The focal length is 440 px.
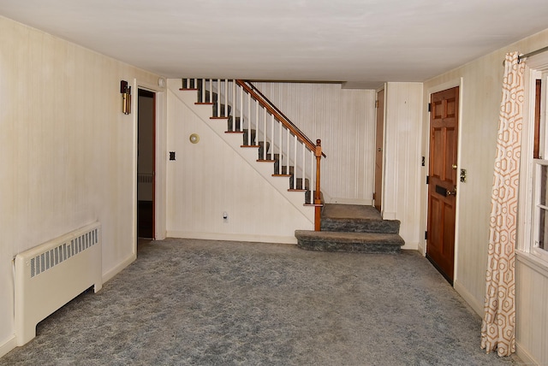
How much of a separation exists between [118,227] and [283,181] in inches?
94.6

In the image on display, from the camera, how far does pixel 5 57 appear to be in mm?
2943

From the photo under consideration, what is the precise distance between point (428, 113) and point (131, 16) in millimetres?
4047

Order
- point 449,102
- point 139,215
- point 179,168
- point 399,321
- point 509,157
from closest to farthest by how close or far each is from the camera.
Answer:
point 509,157 → point 399,321 → point 449,102 → point 179,168 → point 139,215

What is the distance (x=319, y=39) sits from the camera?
335cm

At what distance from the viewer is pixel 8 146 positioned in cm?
299

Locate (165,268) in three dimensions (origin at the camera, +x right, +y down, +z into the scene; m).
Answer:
(-1.24, 0.99, 5.01)

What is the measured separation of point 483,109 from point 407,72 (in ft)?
4.32

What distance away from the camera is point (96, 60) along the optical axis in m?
4.23

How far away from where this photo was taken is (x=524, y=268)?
307 centimetres

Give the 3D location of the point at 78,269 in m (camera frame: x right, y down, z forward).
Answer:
(-1.72, 0.76, 3.84)

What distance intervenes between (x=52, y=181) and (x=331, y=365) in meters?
2.59

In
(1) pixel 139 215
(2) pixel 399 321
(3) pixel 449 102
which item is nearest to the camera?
(2) pixel 399 321

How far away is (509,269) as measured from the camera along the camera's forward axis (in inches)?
120

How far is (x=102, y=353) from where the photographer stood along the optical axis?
305cm

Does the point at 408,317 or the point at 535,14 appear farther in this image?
the point at 408,317

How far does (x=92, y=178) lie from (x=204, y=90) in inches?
100

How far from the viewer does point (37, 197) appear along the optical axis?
335 cm

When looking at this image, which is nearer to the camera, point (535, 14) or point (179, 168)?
point (535, 14)

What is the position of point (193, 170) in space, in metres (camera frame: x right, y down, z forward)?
(-1.18, -0.18, 6.43)

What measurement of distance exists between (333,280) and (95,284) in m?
2.42

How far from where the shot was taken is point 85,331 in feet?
11.1
